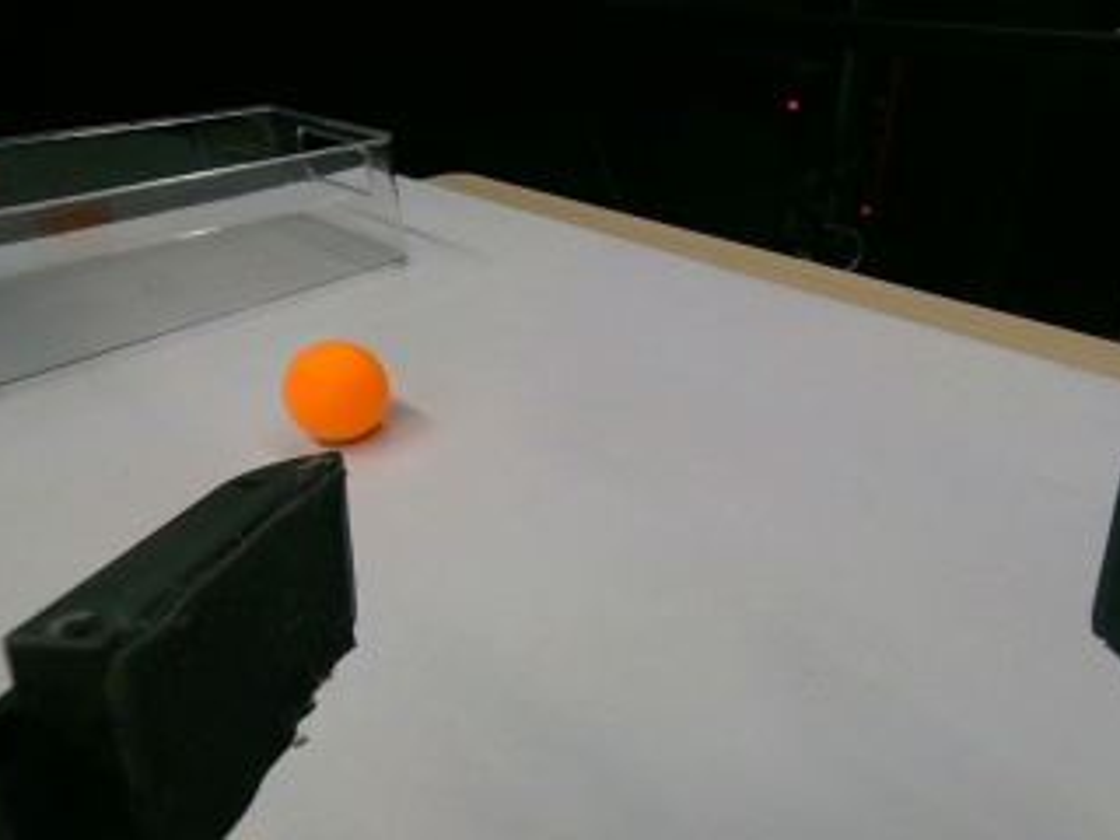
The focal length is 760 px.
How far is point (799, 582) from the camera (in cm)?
24.8
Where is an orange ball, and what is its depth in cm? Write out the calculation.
Position in the image: (334, 383)
Edge pixels: (285, 392), (386, 392)
Span in the image = 386 - 285 = 101 px
True span ~ 3.7 cm
Distance from the camera = focal length * true span / span in the image = 760 * 3.7 / 101 = 27.8 cm
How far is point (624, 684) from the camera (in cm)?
21.4
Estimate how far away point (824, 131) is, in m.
1.66
